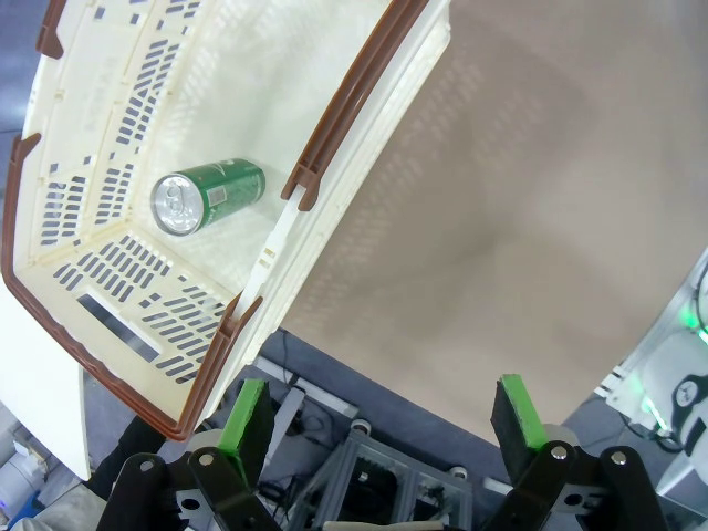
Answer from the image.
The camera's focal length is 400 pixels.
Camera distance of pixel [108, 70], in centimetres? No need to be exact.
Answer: 28cm
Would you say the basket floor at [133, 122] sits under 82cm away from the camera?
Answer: yes
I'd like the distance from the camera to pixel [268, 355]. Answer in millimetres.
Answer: 1662mm
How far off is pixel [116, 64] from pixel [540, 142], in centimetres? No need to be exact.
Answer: 40cm
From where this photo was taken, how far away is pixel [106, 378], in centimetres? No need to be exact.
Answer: 29cm
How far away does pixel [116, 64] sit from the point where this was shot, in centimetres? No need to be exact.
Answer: 28cm
